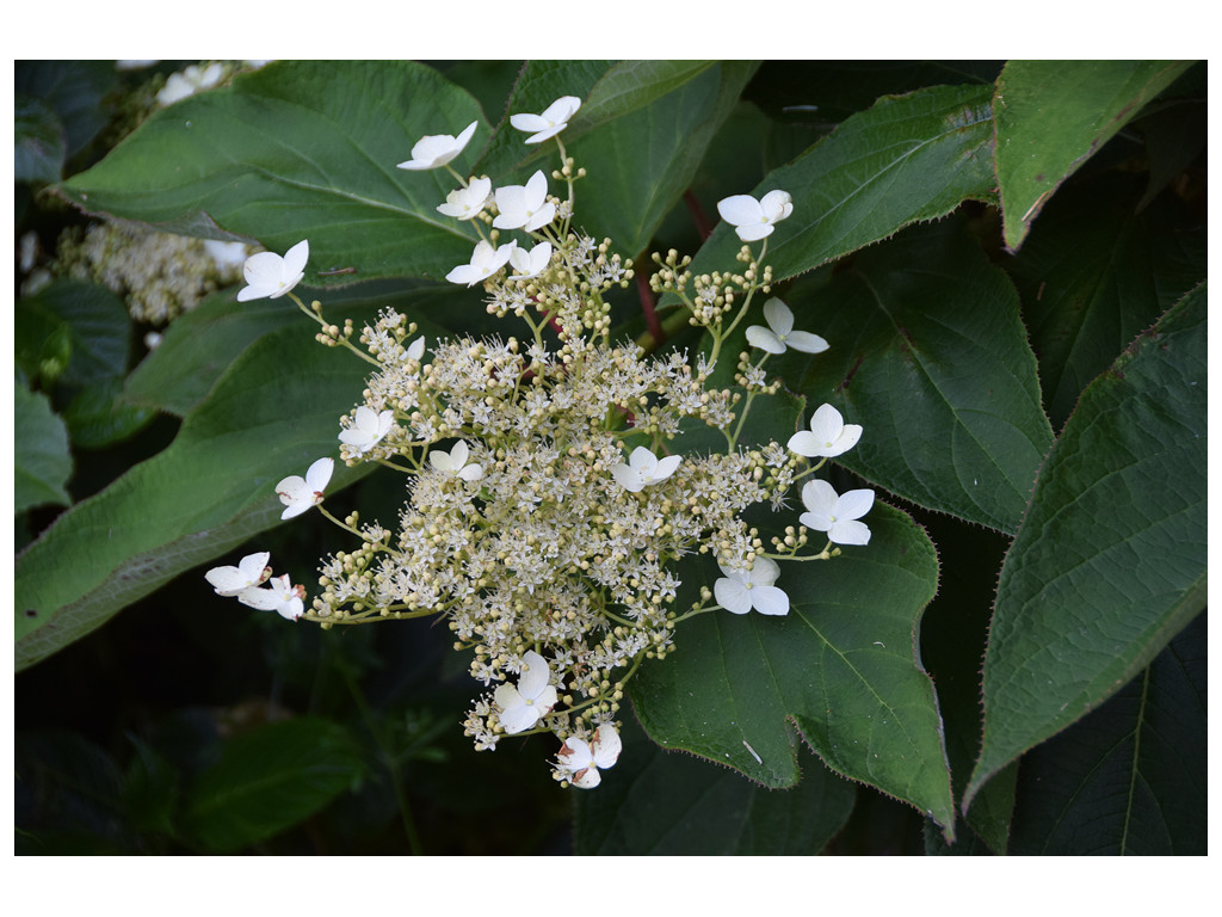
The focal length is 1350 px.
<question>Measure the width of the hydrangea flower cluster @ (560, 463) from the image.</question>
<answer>19.0 centimetres.</answer>
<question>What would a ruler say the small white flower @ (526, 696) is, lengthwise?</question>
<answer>2.4 centimetres.</answer>
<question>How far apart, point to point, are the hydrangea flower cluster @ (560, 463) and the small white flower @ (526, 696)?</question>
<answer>6.9 centimetres.</answer>
